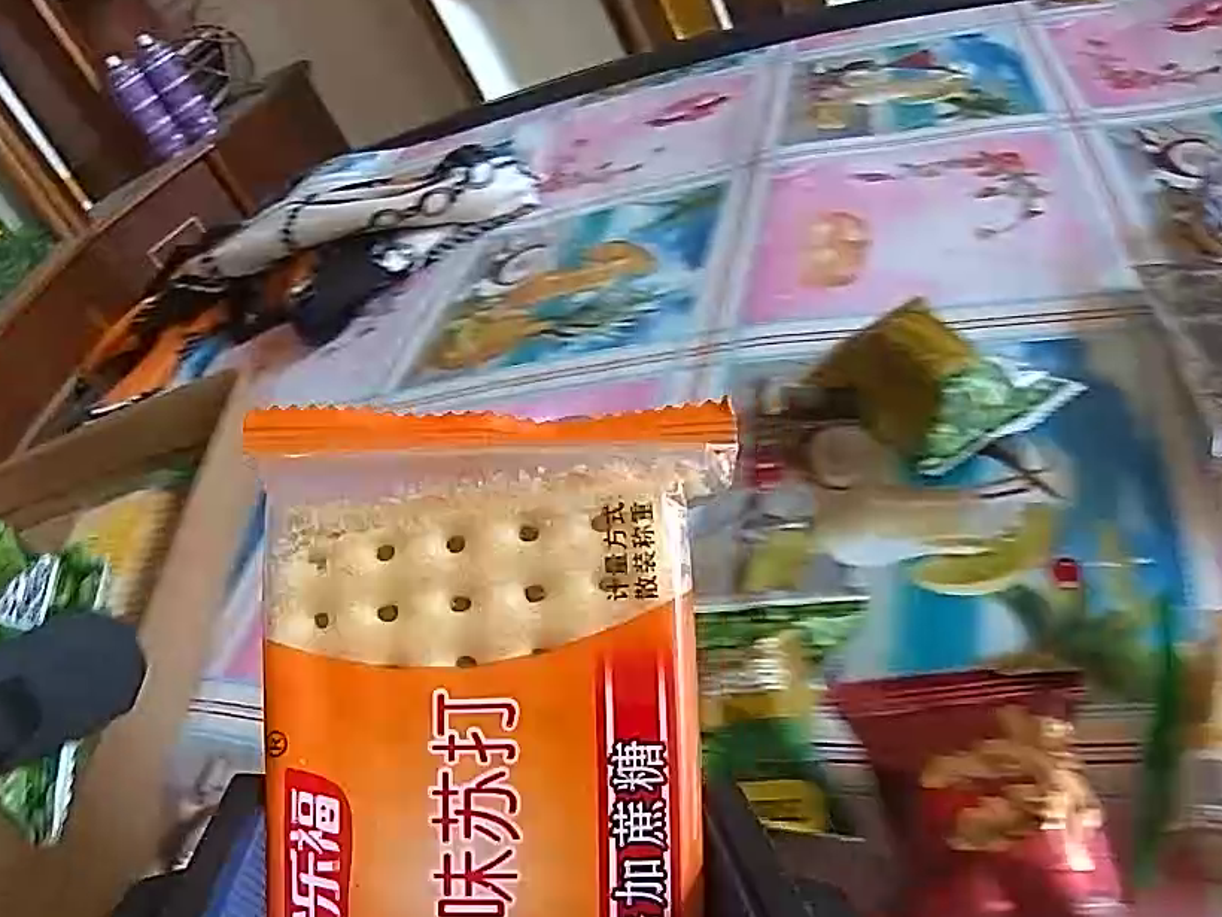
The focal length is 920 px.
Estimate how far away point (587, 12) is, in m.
1.34
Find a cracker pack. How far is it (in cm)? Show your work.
Position in the image: (480, 701)
Edge pixels: (270, 833), (699, 827)
Size in pixels = √((699 − 270)² + (833 − 827)²) = 429 px
Physical size ≈ 5.2 cm
Depth = focal length × physical size / size in pixels = 920 × 5.2 / 429 = 11.2 cm
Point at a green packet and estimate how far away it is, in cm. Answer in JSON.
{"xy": [17, 586], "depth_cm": 14.4}
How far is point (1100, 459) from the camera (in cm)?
19.2
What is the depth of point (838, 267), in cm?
29.4
